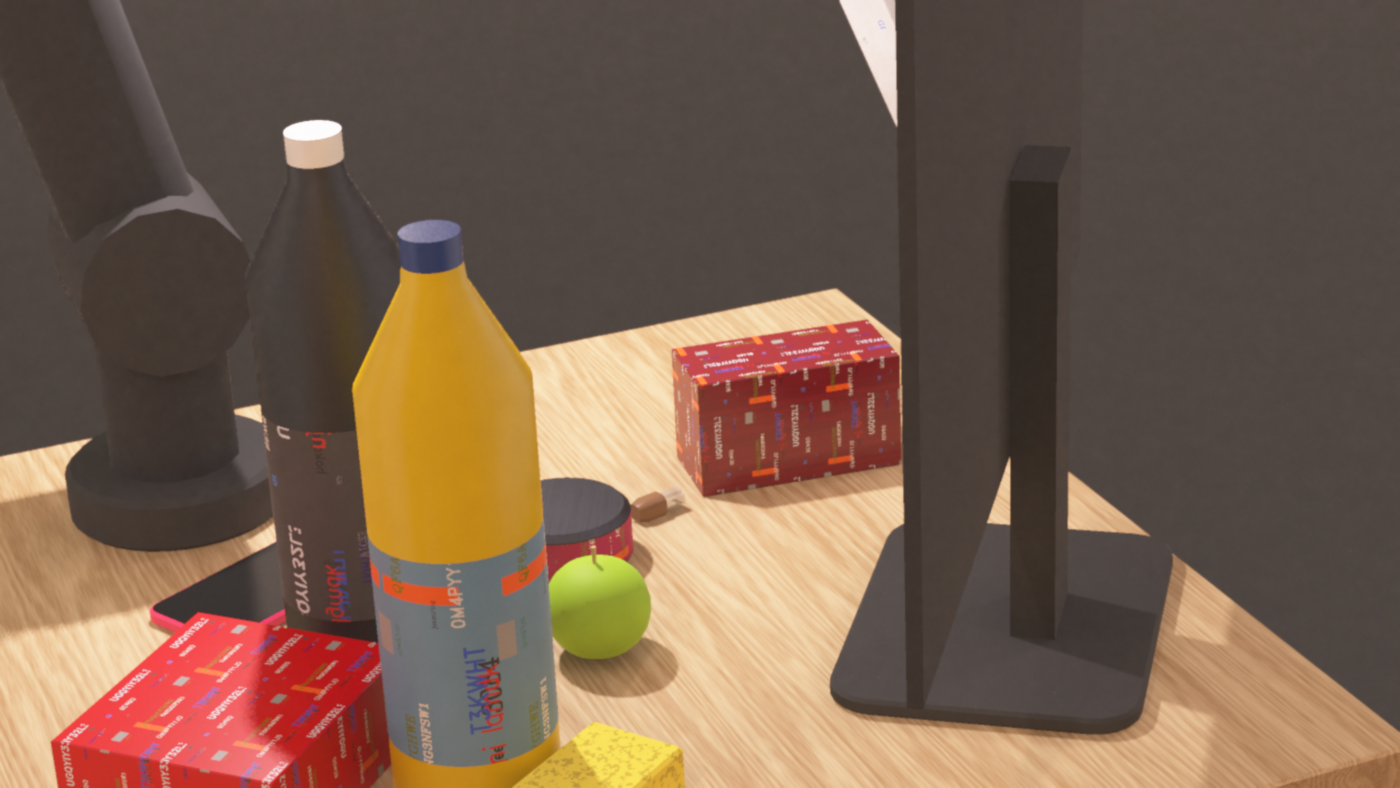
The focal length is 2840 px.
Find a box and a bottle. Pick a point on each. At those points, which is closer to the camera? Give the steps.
Box: at (787, 407), depth ≈ 177.4 cm
Bottle: at (310, 372), depth ≈ 151.1 cm
Compare the depths: 151.1 < 177.4
Closer: bottle
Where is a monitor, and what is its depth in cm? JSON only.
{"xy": [995, 401], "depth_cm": 148.2}
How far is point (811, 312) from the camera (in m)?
2.049
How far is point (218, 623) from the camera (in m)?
1.541
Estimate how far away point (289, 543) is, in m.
1.568
